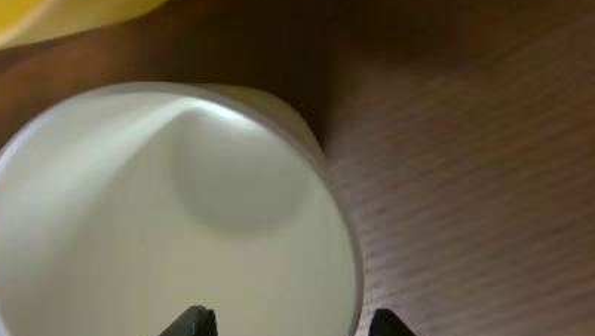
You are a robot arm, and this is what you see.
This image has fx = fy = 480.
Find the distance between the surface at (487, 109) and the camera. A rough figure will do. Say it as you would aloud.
One hundred fifty-nine millimetres

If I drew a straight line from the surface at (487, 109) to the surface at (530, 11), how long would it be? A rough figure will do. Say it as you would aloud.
Thirty-two millimetres

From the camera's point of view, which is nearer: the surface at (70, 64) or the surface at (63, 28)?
The surface at (63, 28)

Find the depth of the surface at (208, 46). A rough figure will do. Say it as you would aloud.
One hundred sixty-one millimetres

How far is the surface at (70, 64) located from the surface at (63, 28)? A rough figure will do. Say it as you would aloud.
Seventy-five millimetres

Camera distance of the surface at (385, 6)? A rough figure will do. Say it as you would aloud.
One hundred fifty-three millimetres

